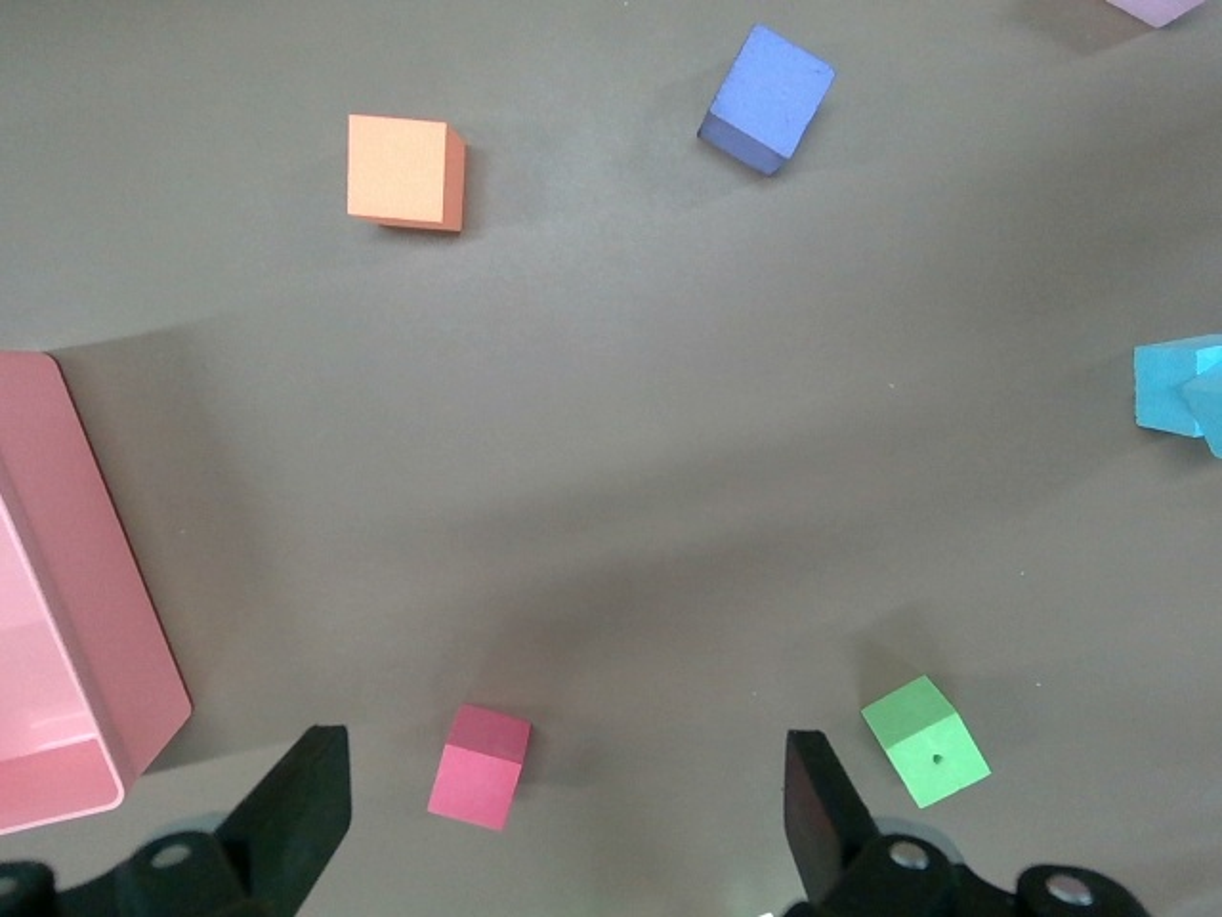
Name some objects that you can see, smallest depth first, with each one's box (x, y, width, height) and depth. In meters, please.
1. light blue block: [697, 25, 137, 151], 0.453 m
2. orange cube: [348, 115, 118, 116], 0.457 m
3. pink box: [0, 352, 191, 483], 0.488 m
4. light blue block: [1134, 334, 88, 103], 0.526 m
5. pink cube: [428, 705, 103, 126], 0.540 m
6. green cube: [863, 676, 128, 132], 0.542 m

